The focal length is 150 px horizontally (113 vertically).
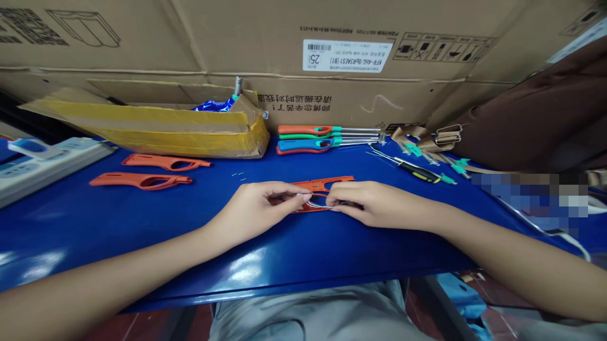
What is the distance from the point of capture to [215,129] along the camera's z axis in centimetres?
24.2

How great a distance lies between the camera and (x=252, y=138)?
279 millimetres

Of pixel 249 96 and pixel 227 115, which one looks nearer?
pixel 227 115

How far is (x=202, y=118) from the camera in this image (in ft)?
0.734

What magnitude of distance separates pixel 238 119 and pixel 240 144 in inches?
2.61

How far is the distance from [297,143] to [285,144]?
0.026m

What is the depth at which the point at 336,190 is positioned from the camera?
8.64 inches

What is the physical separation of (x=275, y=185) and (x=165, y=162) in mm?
270

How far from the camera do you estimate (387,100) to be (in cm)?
34.4

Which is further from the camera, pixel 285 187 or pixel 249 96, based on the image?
pixel 249 96

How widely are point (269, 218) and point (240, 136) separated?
18.7cm

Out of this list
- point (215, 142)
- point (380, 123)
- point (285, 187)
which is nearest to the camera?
point (285, 187)

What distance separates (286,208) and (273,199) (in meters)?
0.046

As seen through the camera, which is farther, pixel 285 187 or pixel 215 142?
pixel 215 142

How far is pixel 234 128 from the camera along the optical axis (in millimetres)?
243

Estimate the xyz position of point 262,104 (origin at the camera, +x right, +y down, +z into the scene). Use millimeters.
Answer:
(-99, -188, 326)

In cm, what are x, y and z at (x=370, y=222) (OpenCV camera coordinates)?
(8.0, 9.0, 19.9)

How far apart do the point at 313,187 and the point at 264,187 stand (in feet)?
0.392

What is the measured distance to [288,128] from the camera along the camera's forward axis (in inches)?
13.79

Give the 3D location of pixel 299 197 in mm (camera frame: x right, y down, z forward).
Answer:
(-13, 50, 214)

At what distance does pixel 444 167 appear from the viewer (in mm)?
359

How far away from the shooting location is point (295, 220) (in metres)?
0.237

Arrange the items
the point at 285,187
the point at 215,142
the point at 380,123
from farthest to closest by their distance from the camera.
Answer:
the point at 380,123, the point at 215,142, the point at 285,187
